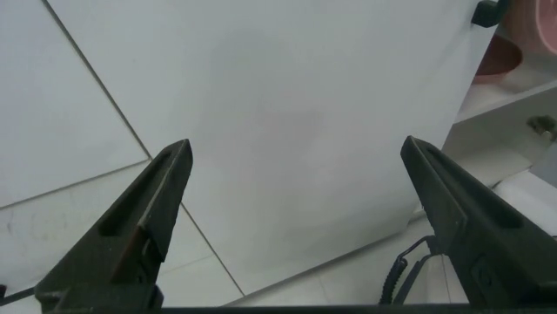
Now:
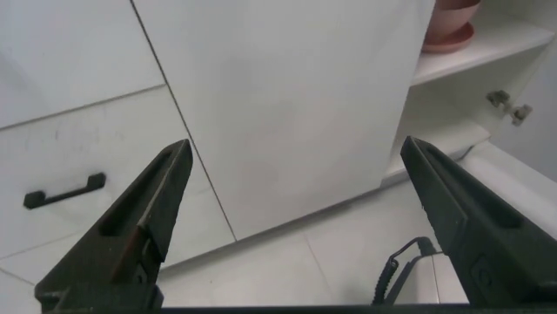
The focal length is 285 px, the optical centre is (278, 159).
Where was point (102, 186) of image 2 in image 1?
hidden
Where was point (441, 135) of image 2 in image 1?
[476, 163]
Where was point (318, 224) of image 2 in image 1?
[335, 266]
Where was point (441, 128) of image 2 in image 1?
[473, 156]
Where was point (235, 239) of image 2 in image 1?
[242, 294]
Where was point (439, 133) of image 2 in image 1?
[473, 162]
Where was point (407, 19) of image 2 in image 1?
[459, 59]
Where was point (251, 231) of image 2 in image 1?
[260, 285]
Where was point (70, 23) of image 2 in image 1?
[3, 103]
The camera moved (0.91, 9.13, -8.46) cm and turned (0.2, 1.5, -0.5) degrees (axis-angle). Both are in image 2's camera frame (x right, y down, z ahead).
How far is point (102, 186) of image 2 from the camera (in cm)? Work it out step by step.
Same point in image 1: hidden, so can't triangulate
Depth ≈ 39.5 cm
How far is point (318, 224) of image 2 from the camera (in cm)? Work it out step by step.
Same point in image 1: (335, 266)
Lens distortion: small
With the camera's turn undone = (335, 266) rotated by (-0.2, -1.5, 0.5) degrees = (326, 267)
Parallax in y = 267 − 224 = 43 px
Pixels from centre = 267 − 159 = 108 px
Depth = (focal length × move down − pixels from centre × move ahead) ÷ parallax = (285 × 9.13 − 108 × (-8.46)) ÷ 43 = (2602.05 − (-913.68)) ÷ 43 = 3515.73 ÷ 43 = 81.8 cm
